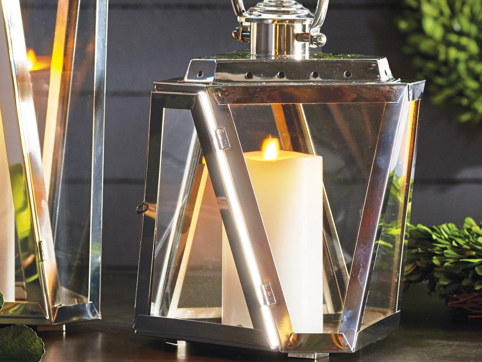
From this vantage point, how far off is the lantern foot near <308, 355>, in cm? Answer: 84.0cm
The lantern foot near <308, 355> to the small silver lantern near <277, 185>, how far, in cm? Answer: 13.0cm
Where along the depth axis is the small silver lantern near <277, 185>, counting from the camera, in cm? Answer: 83.7cm
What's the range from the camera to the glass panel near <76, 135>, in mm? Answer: 922mm
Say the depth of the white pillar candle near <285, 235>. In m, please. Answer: 0.839m
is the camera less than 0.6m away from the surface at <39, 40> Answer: nope
